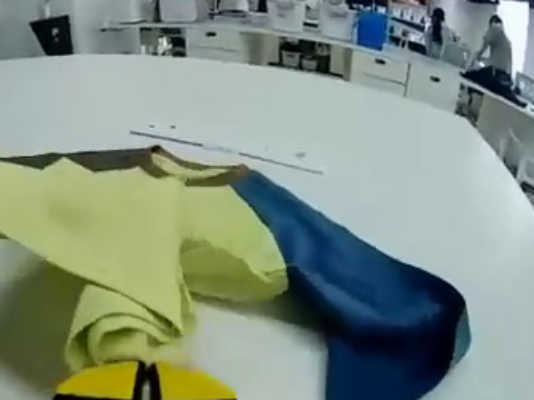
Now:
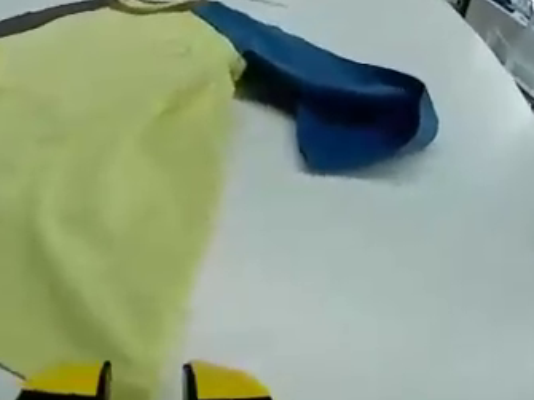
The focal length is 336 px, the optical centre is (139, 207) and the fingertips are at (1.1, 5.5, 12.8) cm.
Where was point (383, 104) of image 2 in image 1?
[421, 333]
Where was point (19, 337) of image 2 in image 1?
out of view
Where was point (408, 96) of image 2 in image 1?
[446, 315]
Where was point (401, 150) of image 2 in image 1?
[433, 387]
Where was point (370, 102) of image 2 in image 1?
[409, 334]
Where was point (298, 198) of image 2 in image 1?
out of view
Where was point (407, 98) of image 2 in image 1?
[444, 319]
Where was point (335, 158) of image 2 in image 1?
out of view
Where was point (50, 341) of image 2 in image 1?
out of view
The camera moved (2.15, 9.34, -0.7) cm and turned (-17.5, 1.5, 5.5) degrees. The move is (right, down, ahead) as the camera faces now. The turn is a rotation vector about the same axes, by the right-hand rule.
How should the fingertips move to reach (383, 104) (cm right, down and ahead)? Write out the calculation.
In image 1: (421, 333)
Lens distortion: too large to triangulate
Depth ≈ 19.9 cm
Right of the camera ≈ 18.7 cm
Down from the camera ≈ -7.9 cm
Offset = (right, down, depth) - fingertips = (18.7, -7.9, 19.9) - (1.1, 5.5, 12.8) = (17.6, -13.4, 7.1) cm
Between the fingers? no
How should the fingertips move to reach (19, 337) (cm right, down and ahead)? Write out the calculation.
In image 1: out of view, so can't triangulate
Depth ≈ 14.7 cm
Right of the camera ≈ -5.8 cm
Down from the camera ≈ 6.3 cm
Offset = (right, down, depth) - fingertips = (-5.8, 6.3, 14.7) - (1.1, 5.5, 12.8) = (-6.9, 0.8, 1.9) cm
Between the fingers? no
